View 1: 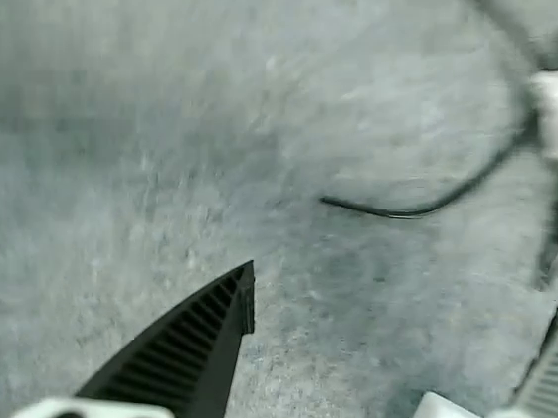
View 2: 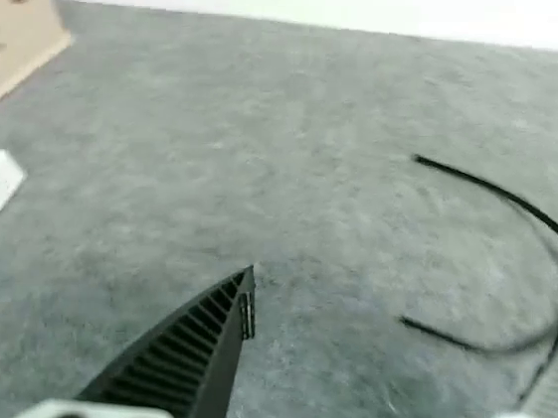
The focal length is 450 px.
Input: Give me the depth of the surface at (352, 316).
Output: 9.7 in.
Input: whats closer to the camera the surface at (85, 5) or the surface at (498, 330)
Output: The surface at (498, 330).
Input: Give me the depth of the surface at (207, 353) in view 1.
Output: 3.8 in.
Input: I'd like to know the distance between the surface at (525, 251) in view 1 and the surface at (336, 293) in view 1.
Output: 3.7 in.
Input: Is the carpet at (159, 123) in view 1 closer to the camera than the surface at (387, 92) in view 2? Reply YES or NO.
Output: YES.
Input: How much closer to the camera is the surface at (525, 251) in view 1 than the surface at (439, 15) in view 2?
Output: 8.1 in.
